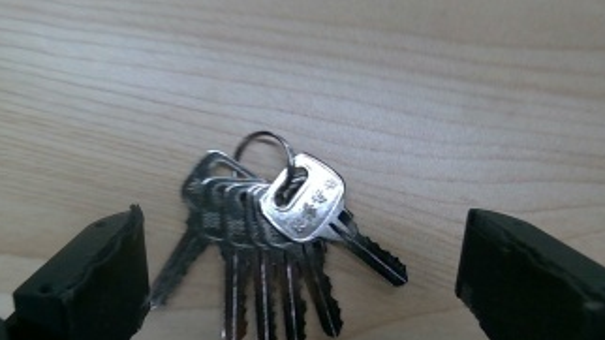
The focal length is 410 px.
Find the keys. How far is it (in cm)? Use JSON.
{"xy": [273, 241], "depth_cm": 12.8}
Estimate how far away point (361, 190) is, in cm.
12.9
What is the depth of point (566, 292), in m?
0.06
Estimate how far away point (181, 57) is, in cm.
12.9
